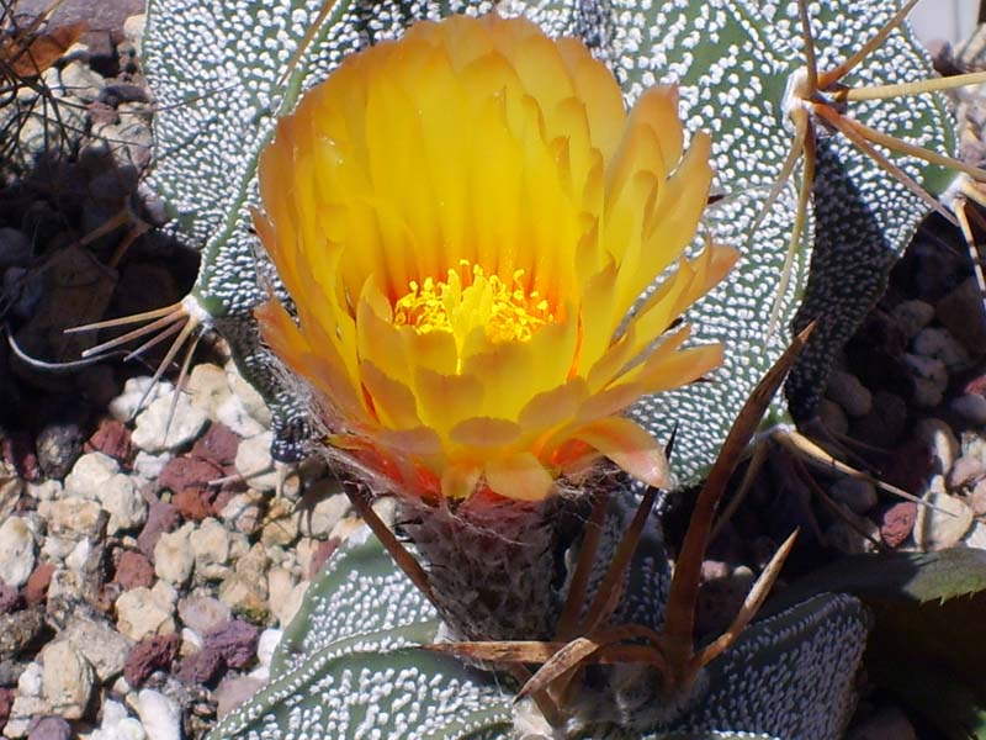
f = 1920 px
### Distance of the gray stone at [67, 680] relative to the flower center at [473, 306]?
Approx. 13.2 cm

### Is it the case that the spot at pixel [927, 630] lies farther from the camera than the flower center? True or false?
True

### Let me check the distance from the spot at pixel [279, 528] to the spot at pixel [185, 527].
Approx. 1.7 cm

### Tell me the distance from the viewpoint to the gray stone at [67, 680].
Approx. 33.1 cm

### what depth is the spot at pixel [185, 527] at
Approx. 35.2 cm

